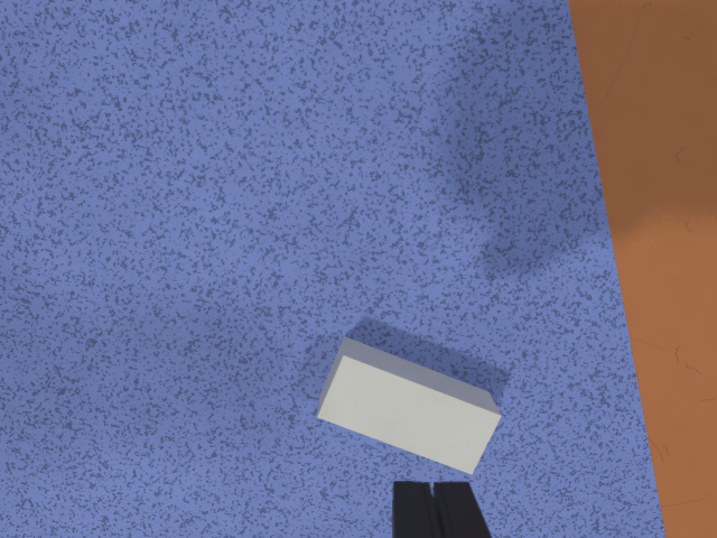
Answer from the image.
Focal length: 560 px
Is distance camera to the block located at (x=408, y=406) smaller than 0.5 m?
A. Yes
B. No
A. Yes
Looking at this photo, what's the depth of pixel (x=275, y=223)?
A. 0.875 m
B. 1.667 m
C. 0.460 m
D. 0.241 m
D. 0.241 m
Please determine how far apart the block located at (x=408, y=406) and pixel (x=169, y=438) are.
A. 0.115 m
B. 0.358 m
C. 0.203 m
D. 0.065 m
A. 0.115 m
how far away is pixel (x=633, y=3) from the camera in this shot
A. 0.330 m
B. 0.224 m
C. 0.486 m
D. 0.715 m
B. 0.224 m
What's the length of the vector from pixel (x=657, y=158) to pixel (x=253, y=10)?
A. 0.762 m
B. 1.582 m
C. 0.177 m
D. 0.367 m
C. 0.177 m
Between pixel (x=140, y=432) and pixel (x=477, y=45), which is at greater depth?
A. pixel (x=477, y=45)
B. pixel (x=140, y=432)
B. pixel (x=140, y=432)
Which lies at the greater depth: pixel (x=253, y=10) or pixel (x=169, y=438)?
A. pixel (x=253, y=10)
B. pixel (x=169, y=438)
B. pixel (x=169, y=438)
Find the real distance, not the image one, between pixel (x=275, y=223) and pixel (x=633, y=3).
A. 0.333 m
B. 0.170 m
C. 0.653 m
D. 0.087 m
B. 0.170 m
